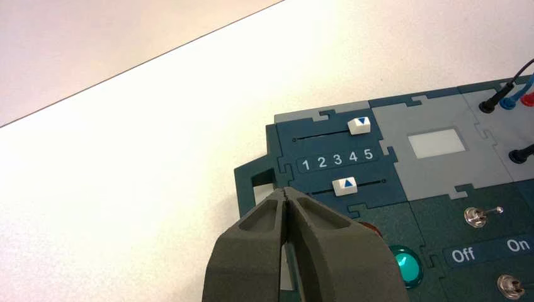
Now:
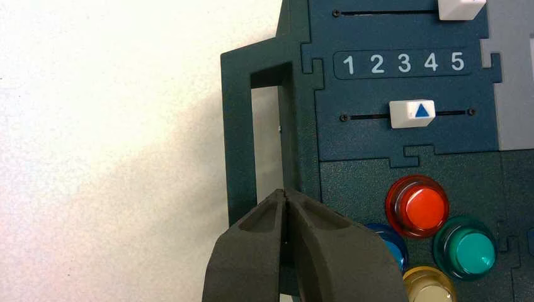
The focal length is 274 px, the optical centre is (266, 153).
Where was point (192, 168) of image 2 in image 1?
[212, 231]
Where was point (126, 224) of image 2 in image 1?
[163, 275]
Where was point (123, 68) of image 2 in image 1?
[170, 168]
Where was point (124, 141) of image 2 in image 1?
[167, 214]
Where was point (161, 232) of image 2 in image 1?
[188, 280]
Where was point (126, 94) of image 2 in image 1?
[171, 183]
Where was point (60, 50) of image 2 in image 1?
[134, 160]
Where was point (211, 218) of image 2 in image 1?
hidden
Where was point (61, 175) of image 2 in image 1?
[123, 239]
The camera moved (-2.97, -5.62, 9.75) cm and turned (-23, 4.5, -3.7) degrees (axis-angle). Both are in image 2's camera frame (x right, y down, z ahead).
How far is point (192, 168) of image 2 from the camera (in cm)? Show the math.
In image 1: (212, 231)
Lens distortion: small
Corrected for the turn = (212, 231) rotated by (23, -4.5, 3.7) degrees = (190, 115)
Shift in y = 115 - 168 = -53 px
Pixels from centre = 115 - 153 = -38 px
Depth = (focal length * move down - pixels from centre * move ahead) / shift = (274 * (-5.62) - (-38) * 9.75) / (-53) = (-1539.88 - (-370.5)) / (-53) = -1169.38 / (-53) = 22.1 cm
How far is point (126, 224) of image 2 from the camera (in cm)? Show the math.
In image 1: (163, 275)
Lens distortion: small
Corrected for the turn = (163, 275) rotated by (23, -4.5, 3.7) degrees = (143, 153)
Shift in y = 153 - 224 = -71 px
Pixels from centre = 153 - 153 = 0 px
Depth = (focal length * move down - pixels from centre * move ahead) / shift = (274 * (-5.62) - 0 * 9.75) / (-71) = (-1539.88 - 0) / (-71) = -1539.88 / (-71) = 21.7 cm
